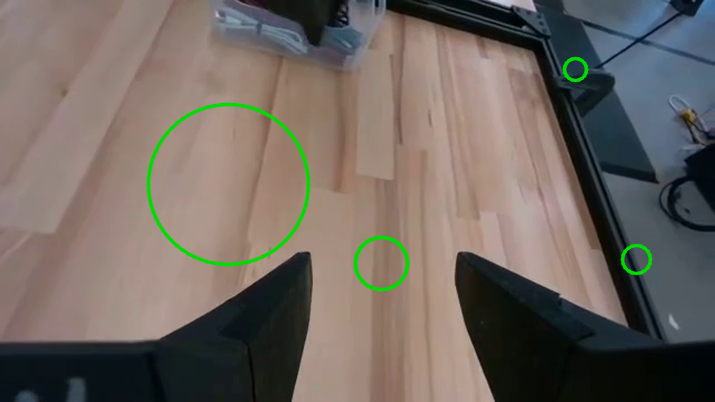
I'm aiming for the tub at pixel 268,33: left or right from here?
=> left
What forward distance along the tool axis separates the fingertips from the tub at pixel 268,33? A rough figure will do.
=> 37 centimeters
